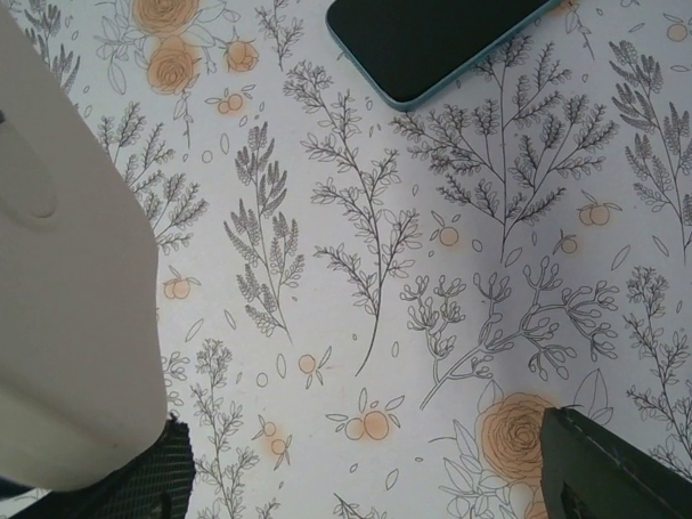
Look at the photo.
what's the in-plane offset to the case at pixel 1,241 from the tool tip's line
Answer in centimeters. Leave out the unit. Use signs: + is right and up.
-5.2, 4.6
